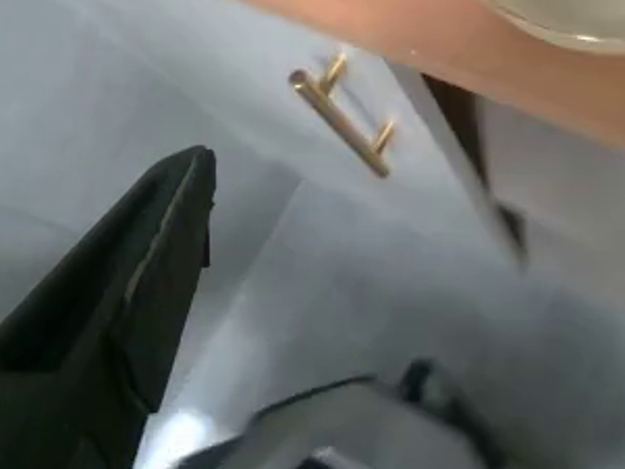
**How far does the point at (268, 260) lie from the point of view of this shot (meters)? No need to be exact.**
1.12 meters

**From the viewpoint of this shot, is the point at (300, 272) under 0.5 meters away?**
nope

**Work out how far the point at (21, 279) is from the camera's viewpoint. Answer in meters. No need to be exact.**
0.78 meters

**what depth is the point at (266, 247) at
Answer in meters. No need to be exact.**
1.13 meters

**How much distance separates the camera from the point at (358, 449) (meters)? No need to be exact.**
0.78 meters

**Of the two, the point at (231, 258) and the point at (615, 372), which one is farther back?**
the point at (231, 258)

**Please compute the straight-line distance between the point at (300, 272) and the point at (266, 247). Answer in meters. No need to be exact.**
0.07 meters

